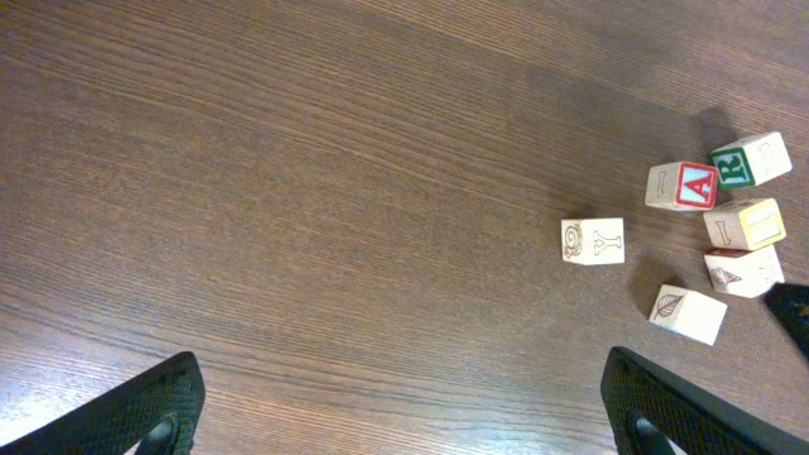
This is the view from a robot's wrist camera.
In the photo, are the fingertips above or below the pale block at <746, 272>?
The fingertips appear below the pale block at <746, 272> in the photo.
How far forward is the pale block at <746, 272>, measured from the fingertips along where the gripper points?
The pale block at <746, 272> is 6.8 inches ahead.
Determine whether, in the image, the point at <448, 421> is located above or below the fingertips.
In the image, the point at <448, 421> is below the fingertips.
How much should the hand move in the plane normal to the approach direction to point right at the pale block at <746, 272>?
Shift 9.5 inches right and 3.2 inches down.
